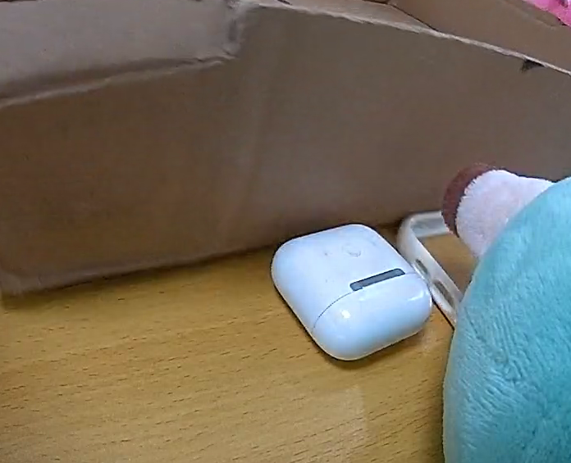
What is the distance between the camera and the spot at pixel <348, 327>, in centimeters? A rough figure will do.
13
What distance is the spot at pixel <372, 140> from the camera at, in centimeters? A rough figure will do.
15
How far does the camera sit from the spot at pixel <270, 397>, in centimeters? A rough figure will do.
13
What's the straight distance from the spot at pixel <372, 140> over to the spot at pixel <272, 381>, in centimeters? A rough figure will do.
8
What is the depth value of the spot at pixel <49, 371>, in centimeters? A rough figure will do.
12
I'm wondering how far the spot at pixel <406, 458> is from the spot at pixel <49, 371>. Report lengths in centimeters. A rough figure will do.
10
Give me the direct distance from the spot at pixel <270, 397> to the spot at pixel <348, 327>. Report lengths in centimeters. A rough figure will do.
3
